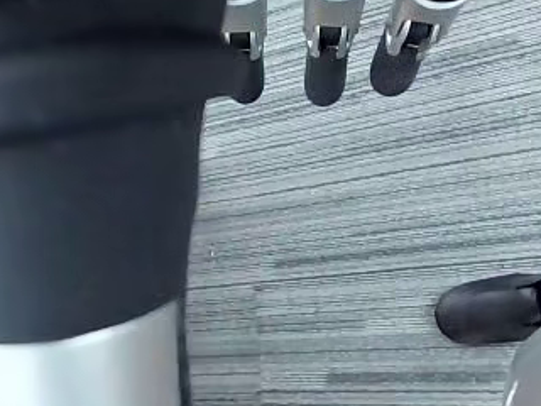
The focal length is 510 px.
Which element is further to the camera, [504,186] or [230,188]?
[230,188]

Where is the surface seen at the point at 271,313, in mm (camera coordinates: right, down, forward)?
(1, 146, 663)

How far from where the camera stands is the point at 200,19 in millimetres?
55

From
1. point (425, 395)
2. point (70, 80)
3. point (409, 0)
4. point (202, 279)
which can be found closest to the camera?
point (70, 80)

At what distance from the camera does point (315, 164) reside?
26.75 inches

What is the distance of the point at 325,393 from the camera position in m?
0.617

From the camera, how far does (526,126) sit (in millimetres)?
591

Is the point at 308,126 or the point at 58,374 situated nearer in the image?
the point at 58,374

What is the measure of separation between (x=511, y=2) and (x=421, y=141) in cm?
19.0

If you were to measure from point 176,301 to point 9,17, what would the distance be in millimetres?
37

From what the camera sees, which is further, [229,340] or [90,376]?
[229,340]

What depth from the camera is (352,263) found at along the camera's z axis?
2.088ft

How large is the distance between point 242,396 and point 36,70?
0.665 m

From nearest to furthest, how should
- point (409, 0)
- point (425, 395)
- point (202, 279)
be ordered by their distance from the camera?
point (409, 0), point (425, 395), point (202, 279)

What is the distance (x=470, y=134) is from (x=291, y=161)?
0.733ft

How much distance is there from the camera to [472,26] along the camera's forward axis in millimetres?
634

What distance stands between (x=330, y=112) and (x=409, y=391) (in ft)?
1.181

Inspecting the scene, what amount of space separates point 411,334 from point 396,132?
0.245m

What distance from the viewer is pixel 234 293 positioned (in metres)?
0.689

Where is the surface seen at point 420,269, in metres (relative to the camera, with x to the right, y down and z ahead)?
(0.175, 0.079, 0.604)

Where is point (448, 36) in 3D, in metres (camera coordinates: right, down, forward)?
(0.218, -0.204, 0.643)

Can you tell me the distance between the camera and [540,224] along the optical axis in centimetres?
56.8

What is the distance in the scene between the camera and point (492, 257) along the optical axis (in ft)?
1.898
